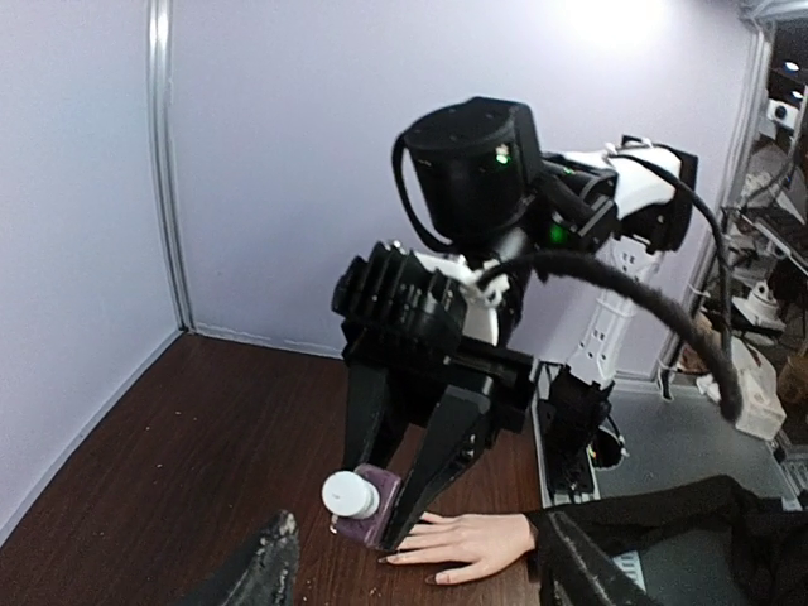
how far do the fingers have to go forward to get to the purple bottle
(in centimetres) Number only. 3.5
